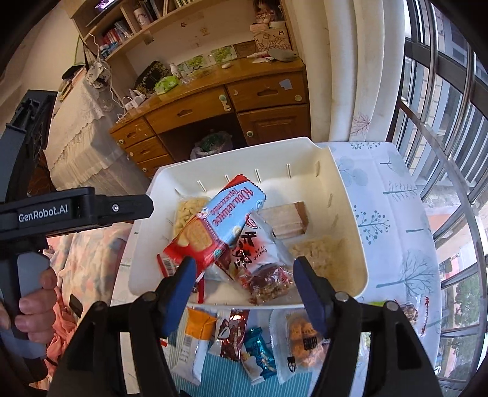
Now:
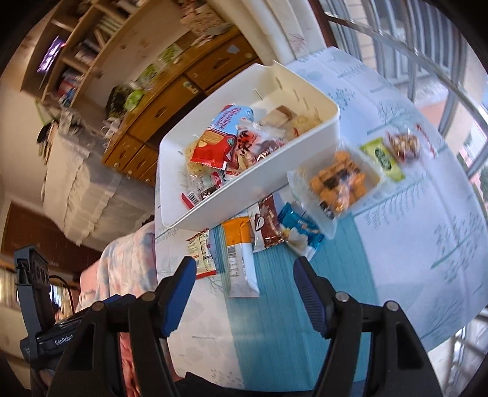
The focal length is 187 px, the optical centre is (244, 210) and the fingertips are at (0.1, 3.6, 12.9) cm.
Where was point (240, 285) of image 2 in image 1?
[186, 369]
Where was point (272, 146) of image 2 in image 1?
[272, 274]
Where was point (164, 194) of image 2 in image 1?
[140, 247]
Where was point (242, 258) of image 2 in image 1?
[195, 351]
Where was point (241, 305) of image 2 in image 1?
[181, 383]
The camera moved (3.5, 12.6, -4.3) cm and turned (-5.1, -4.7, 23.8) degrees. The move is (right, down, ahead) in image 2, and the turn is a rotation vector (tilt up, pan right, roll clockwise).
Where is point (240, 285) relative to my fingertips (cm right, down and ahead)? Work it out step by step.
In image 1: (186, 369)
Lens distortion: too large to triangulate
Estimated depth ≈ 26.4 cm
Right of the camera ≈ -0.6 cm
Down from the camera ≈ 11.2 cm
From the fingertips = (right, down, depth) − fingertips = (-0.6, 11.2, 26.4) − (0.1, 3.6, 12.9) = (-0.7, 7.6, 13.5) cm
Between the fingers? no
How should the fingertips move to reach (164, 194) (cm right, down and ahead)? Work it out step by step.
In image 1: (140, 247)
Lens distortion: too large to triangulate
Estimated depth ≈ 32.5 cm
Right of the camera ≈ -14.8 cm
Down from the camera ≈ -2.9 cm
From the fingertips = (right, down, depth) − fingertips = (-14.8, -2.9, 32.5) − (0.1, 3.6, 12.9) = (-14.9, -6.5, 19.6) cm
Between the fingers? no
